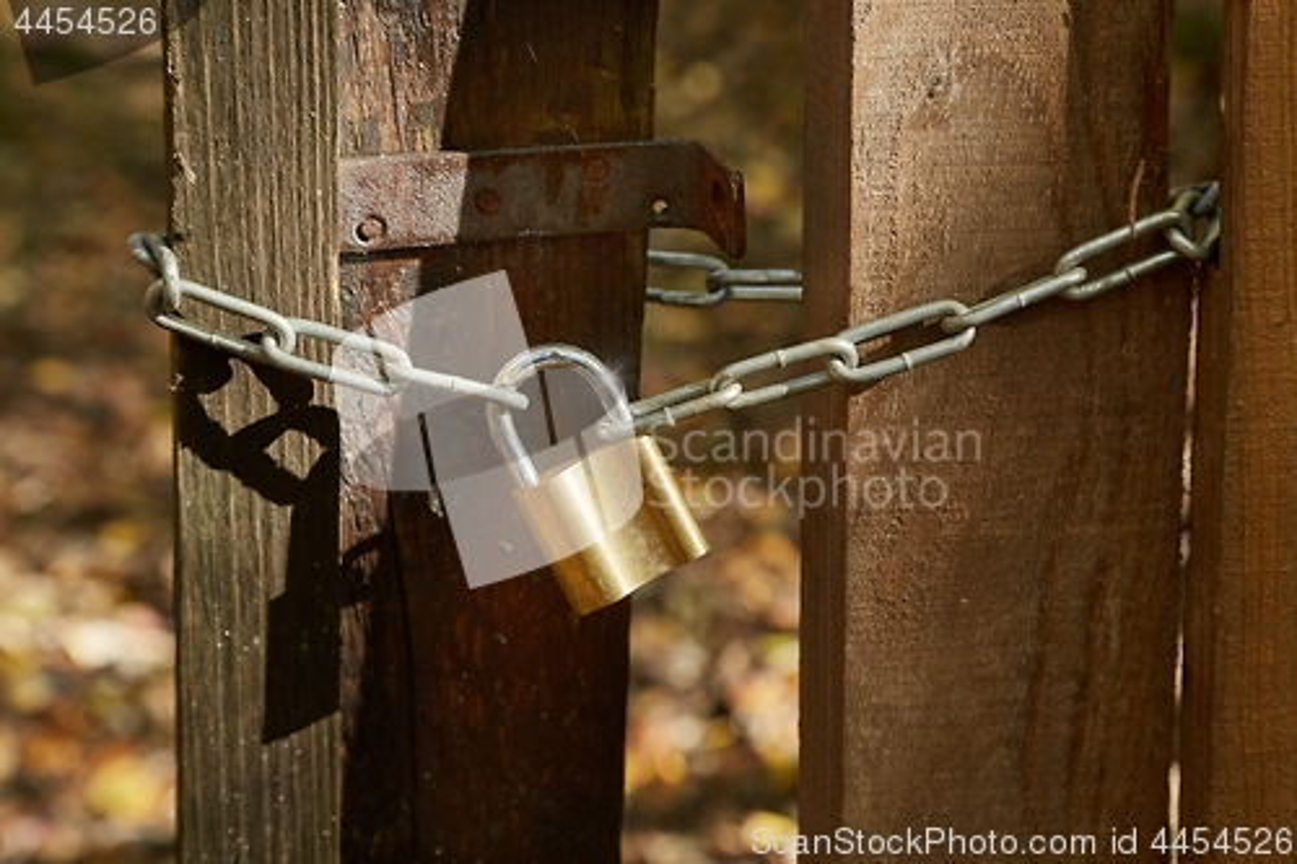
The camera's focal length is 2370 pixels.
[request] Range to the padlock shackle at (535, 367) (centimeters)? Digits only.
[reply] 68.0
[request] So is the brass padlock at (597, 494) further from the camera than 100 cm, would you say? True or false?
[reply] false
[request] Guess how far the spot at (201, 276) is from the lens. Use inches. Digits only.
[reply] 25.9
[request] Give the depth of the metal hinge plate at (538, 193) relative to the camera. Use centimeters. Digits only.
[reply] 70.1
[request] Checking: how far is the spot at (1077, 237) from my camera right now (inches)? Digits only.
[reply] 26.7
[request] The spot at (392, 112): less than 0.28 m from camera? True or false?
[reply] false
